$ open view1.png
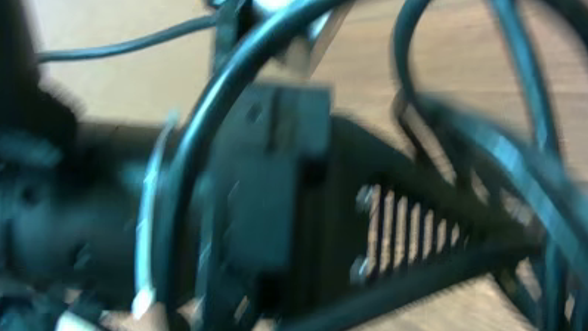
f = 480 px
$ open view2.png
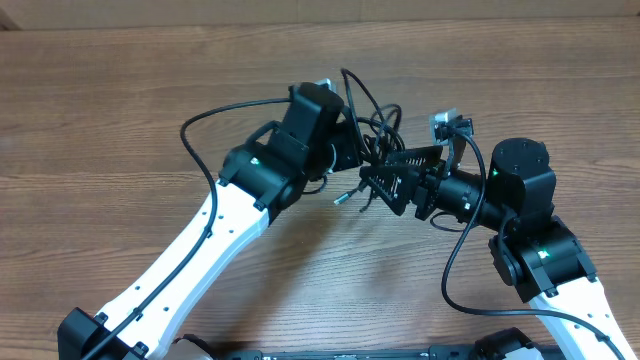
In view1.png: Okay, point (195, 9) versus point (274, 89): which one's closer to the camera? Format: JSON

{"value": "point (274, 89)"}

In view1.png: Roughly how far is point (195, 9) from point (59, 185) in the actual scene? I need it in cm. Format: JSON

{"value_cm": 86.8}

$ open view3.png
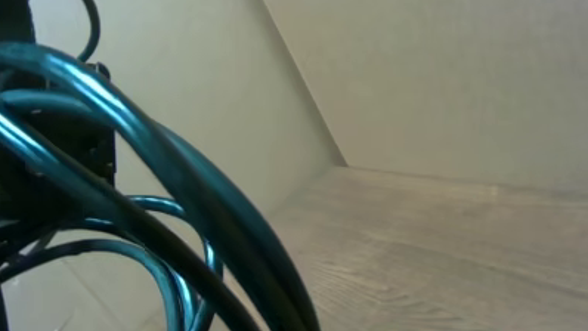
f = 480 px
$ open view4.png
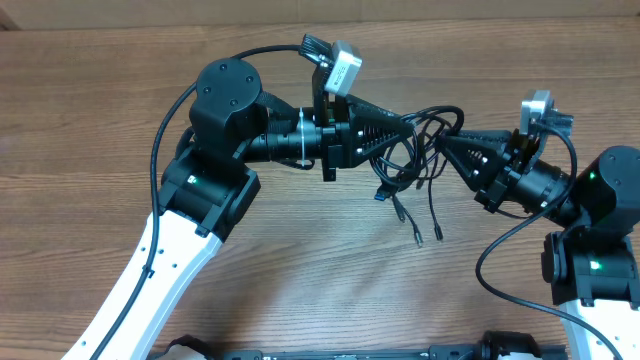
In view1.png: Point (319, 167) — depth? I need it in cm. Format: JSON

{"value_cm": 12.2}

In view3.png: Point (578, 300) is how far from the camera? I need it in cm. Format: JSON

{"value_cm": 50.9}

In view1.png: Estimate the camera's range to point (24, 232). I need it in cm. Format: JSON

{"value_cm": 12.9}

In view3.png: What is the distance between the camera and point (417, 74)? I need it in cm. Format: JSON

{"value_cm": 78.2}

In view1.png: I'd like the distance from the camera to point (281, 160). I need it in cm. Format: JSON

{"value_cm": 11.4}

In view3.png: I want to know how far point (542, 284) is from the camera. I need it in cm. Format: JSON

{"value_cm": 55.4}

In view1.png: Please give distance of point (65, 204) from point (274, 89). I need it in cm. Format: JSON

{"value_cm": 6.5}

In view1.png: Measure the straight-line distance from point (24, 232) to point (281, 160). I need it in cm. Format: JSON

{"value_cm": 7.3}

